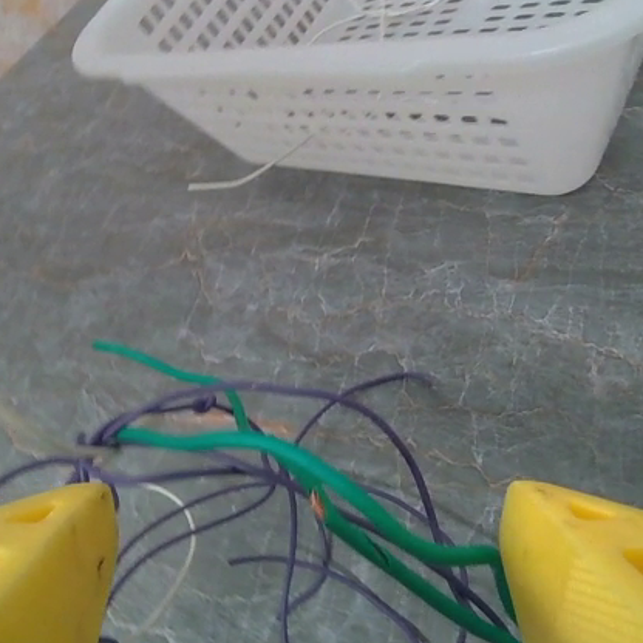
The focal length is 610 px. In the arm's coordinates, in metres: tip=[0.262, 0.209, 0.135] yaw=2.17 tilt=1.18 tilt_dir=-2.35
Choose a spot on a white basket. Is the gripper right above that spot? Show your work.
White basket: pixel (547, 136)
Where the gripper would land: (480, 634)
Gap right in the picture ≈ 0.060 m
Gap up in the picture ≈ 0.136 m
Picture right, in the arm's axes = (cos(yaw), sin(yaw)) = (cos(2.17), sin(2.17)) = (-0.564, 0.826)
Picture up, in the arm's axes = (-sin(yaw), cos(yaw)) = (-0.826, -0.564)
Move = gap right × picture right + gap up × picture up = 0.060 × (-0.564, 0.826) + 0.136 × (-0.826, -0.564) = (-0.146, -0.027) m
Goal = tip + move = (0.262, 0.209) + (-0.146, -0.027) = (0.116, 0.182) m
Distance to move = √((-0.146)² + (-0.027)²) = 0.148 m
Lined up (within 0.02 m)? 0.148 ≥ 0.02, so no
